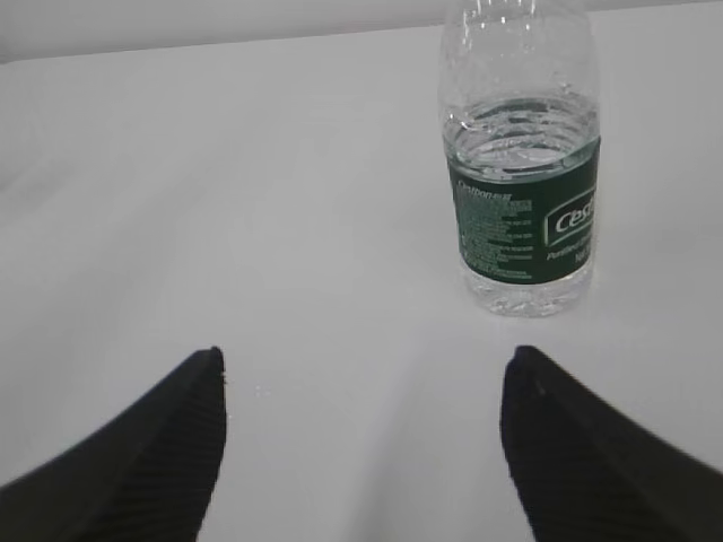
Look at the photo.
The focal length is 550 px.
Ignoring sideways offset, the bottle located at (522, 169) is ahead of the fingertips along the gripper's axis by 3.8 inches.
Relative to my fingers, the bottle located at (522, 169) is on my right.
